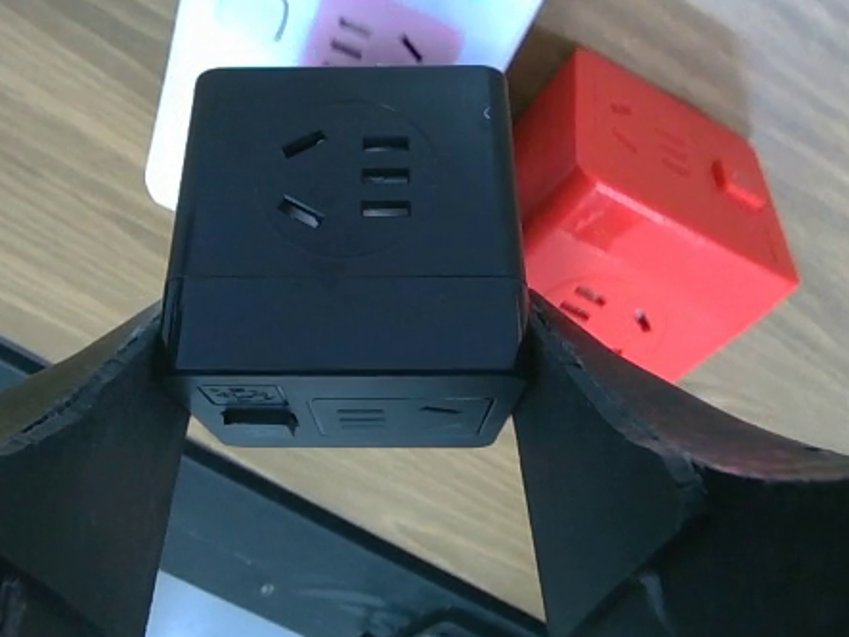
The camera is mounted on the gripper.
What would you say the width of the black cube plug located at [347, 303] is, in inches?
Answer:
Best guess: 2.3 inches.
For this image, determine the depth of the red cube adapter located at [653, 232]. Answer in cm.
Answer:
It's 15.9 centimeters away.
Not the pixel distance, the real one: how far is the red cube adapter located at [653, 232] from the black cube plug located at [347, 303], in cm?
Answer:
7.4 centimeters
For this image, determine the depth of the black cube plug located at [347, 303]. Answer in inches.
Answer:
I'd estimate 4.8 inches.
